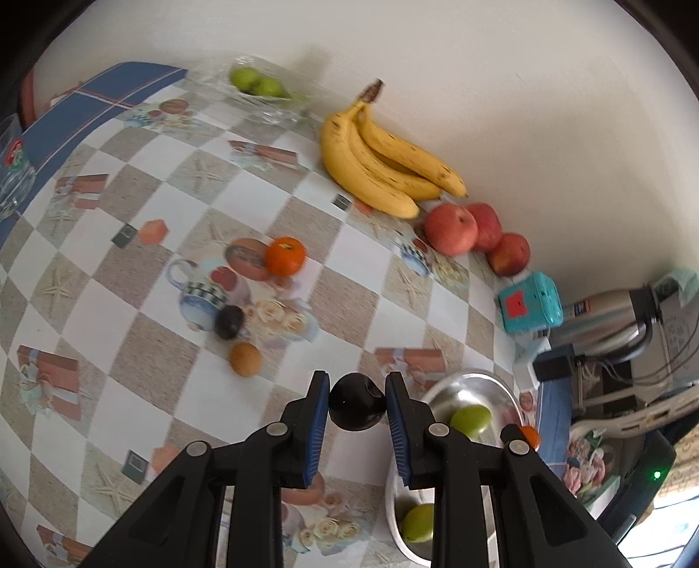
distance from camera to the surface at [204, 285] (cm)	20.1
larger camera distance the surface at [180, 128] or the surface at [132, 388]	surface at [180, 128]
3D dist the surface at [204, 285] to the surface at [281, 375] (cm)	10.0
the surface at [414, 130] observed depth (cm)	33.8
